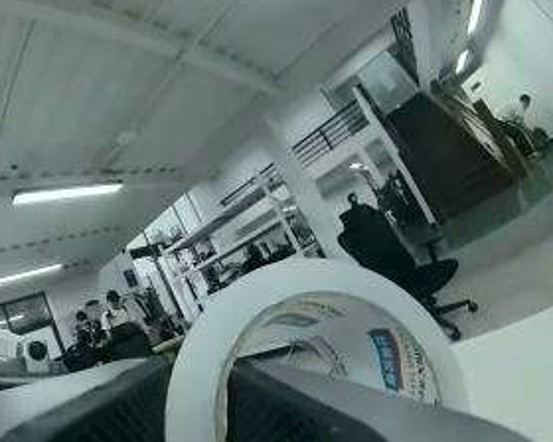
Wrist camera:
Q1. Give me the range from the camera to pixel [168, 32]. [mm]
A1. approx. 1788 millimeters

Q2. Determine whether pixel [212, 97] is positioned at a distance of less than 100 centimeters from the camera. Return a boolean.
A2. false

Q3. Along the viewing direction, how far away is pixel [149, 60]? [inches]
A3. approx. 76.0 inches

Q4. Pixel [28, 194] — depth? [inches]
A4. approx. 74.0 inches

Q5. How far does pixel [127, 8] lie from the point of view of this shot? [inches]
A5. approx. 55.8 inches

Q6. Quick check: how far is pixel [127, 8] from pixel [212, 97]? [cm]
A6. approx. 145.2 centimeters

